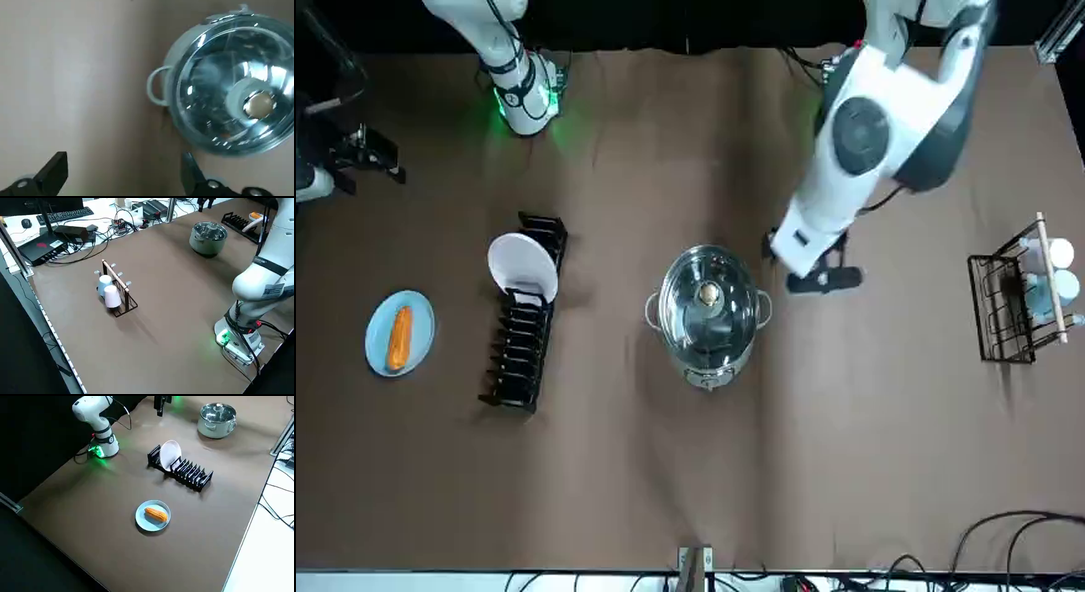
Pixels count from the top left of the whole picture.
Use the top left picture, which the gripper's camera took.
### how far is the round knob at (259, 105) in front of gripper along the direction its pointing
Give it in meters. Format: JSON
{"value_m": 0.10}

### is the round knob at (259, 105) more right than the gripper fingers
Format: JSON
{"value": true}

